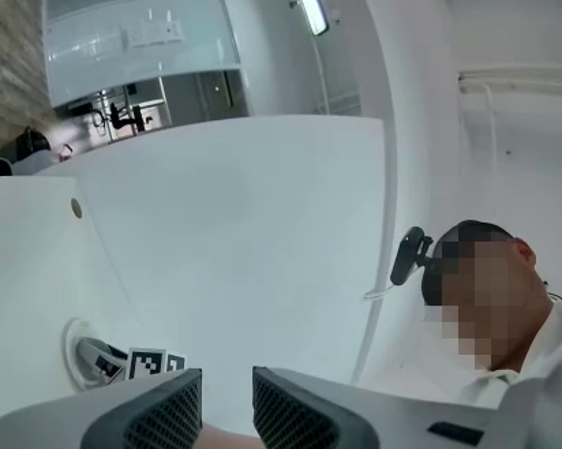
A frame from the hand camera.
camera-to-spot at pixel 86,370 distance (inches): 8.8
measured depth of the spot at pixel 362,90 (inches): 47.3
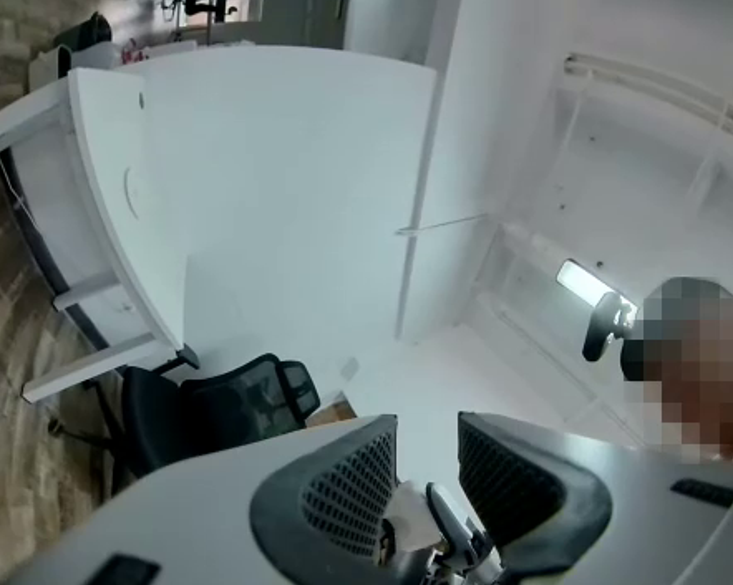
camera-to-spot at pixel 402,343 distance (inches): 109.7
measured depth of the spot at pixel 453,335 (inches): 117.7
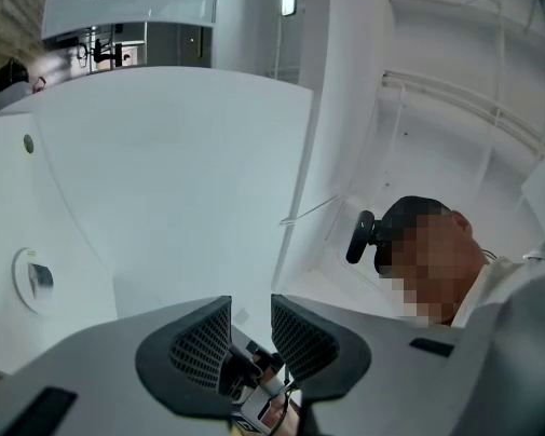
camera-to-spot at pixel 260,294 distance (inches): 84.8
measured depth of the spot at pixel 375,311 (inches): 89.6
